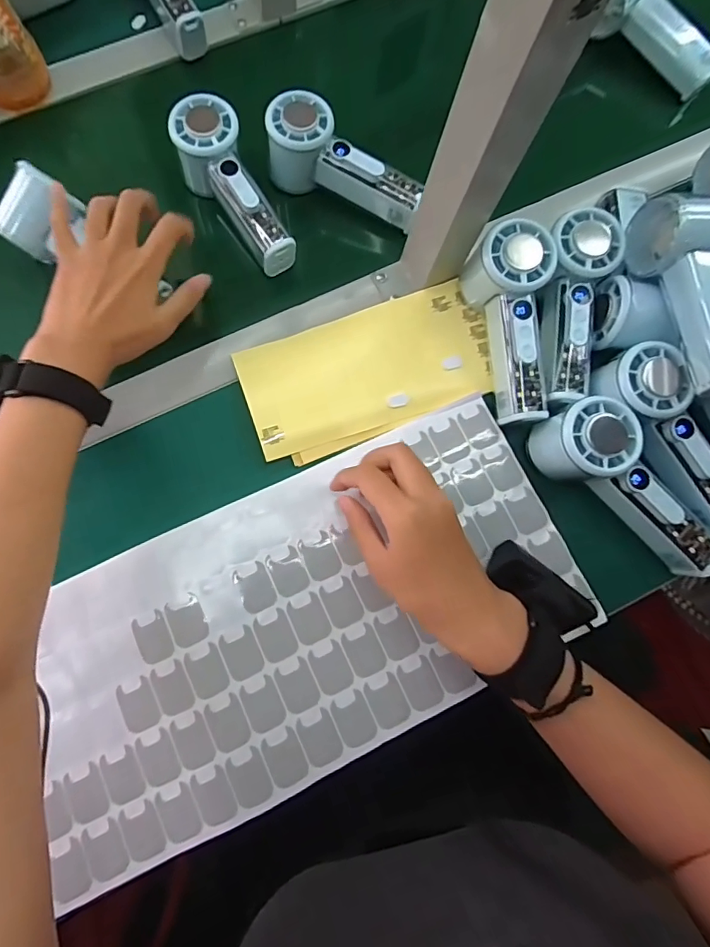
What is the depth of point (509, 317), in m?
0.362
